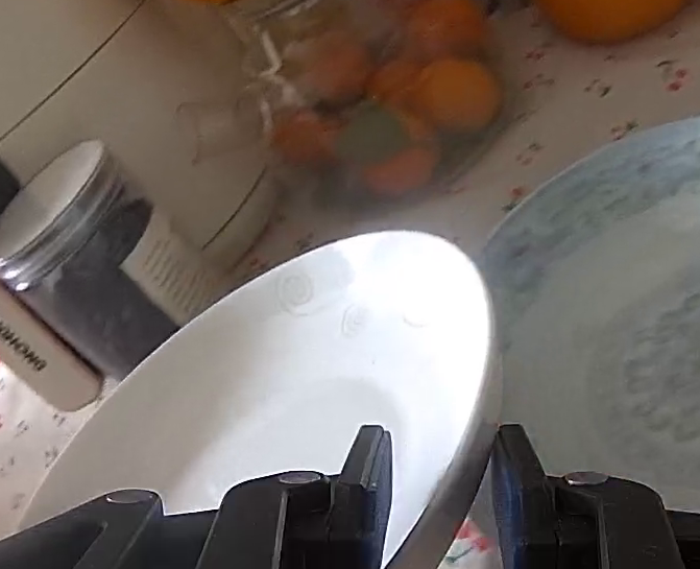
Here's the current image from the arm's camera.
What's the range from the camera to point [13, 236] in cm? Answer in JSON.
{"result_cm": 30.2}
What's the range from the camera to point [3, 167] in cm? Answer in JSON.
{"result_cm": 34.1}
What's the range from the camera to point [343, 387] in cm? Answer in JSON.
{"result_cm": 18.4}
